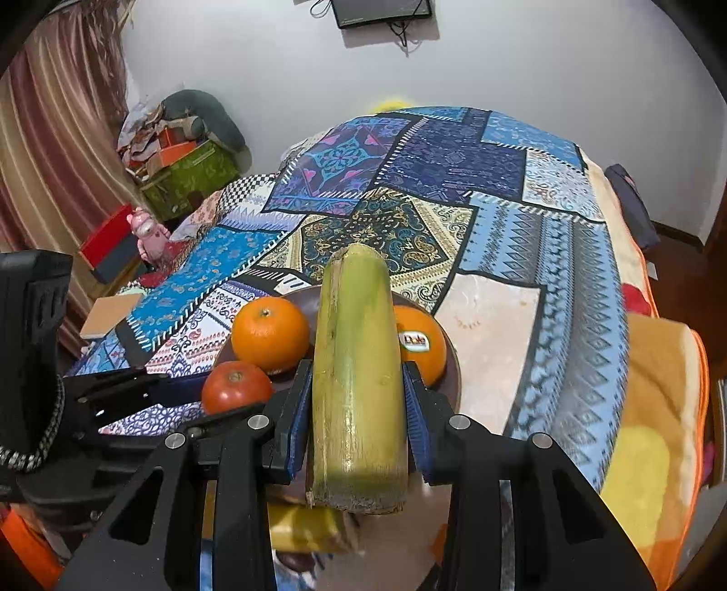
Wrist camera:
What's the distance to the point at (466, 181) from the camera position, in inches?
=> 13.5
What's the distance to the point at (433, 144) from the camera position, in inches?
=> 16.0
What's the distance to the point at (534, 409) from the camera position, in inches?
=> 6.2
